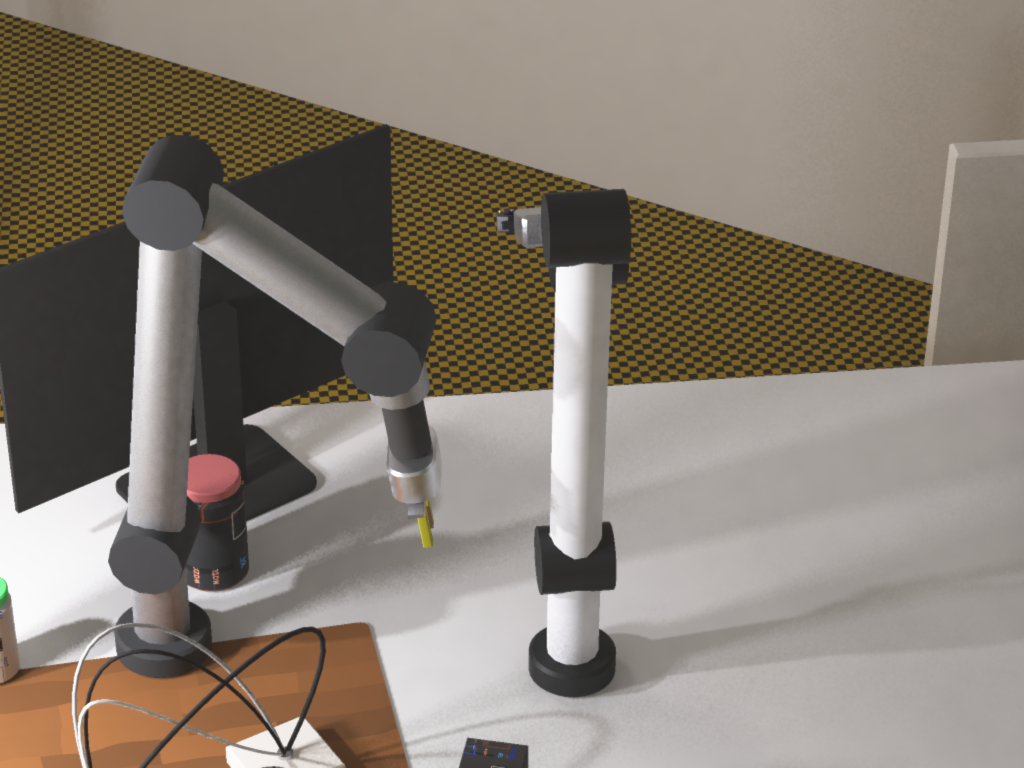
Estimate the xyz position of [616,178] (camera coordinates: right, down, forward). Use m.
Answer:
(0.200, -0.392, 5.313)

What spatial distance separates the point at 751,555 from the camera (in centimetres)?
347.0

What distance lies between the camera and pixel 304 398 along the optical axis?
4776 millimetres

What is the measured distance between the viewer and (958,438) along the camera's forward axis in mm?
3671

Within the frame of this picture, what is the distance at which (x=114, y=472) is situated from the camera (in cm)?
344.5

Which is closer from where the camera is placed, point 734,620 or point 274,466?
point 734,620

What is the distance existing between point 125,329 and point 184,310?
0.37 meters

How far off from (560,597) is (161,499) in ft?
1.54

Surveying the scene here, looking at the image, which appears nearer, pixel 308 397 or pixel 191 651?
pixel 191 651

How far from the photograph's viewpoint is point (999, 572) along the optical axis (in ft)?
11.31

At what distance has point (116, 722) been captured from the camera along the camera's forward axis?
3209 mm

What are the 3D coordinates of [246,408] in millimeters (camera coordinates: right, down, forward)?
(-337, 31, 3535)

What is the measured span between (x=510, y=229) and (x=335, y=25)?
7.133ft

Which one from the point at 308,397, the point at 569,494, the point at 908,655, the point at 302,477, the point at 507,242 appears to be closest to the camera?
the point at 569,494

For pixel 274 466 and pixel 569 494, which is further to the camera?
pixel 274 466

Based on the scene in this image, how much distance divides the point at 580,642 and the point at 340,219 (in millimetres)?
636

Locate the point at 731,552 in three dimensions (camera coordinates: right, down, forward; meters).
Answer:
(0.274, 0.210, 3.474)

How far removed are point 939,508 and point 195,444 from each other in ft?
3.17

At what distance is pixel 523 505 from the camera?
11.640ft

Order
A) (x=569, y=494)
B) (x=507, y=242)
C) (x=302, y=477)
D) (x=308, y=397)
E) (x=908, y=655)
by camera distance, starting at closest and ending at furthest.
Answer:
(x=569, y=494)
(x=908, y=655)
(x=302, y=477)
(x=308, y=397)
(x=507, y=242)

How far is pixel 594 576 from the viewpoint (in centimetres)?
316.1

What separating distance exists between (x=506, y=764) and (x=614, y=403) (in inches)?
33.87

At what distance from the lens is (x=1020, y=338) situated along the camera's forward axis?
164.76 inches
